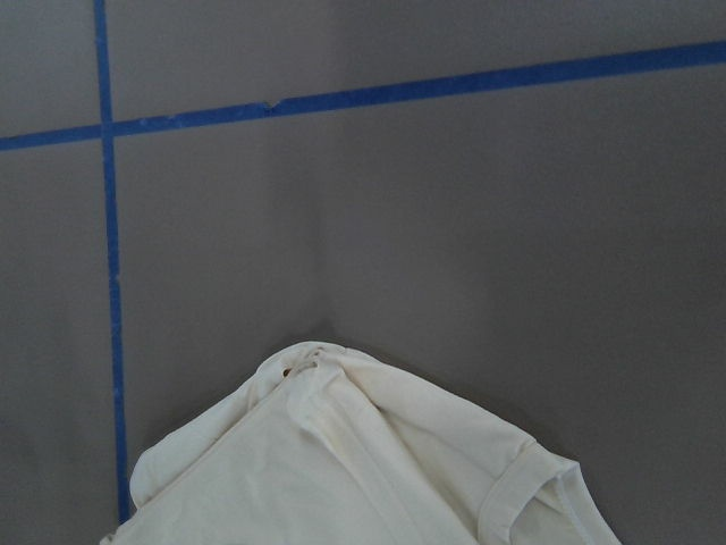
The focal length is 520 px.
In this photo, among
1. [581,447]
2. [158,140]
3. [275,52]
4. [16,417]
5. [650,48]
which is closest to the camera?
[650,48]

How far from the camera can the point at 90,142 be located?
371 millimetres

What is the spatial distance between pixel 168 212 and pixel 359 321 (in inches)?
5.93

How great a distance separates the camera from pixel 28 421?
16.06 inches

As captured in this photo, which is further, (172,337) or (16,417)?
(16,417)

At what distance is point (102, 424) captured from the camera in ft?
1.25

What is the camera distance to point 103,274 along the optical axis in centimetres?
37.3

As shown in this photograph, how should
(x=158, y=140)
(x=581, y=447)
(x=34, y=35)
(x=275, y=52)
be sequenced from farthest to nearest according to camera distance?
(x=34, y=35), (x=158, y=140), (x=275, y=52), (x=581, y=447)

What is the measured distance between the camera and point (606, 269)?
26.5cm

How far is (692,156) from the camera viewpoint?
24.9 cm

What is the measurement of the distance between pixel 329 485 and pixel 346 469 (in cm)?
2.0

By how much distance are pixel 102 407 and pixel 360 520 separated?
206 millimetres

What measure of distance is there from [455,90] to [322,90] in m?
0.08

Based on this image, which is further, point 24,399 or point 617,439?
point 24,399

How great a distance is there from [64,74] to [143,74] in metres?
0.07

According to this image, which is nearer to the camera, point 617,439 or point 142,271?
point 617,439

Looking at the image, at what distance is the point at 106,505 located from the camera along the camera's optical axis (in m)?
0.39

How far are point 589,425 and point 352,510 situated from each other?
0.14 m

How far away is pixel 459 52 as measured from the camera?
28.2cm

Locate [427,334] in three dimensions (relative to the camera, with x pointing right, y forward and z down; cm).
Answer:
(3.6, 29.9, 3.6)

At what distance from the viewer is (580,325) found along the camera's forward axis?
27.0cm

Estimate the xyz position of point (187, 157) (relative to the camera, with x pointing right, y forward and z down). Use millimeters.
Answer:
(-116, 343, -74)

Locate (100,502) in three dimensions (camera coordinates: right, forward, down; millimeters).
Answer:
(-196, 388, 172)
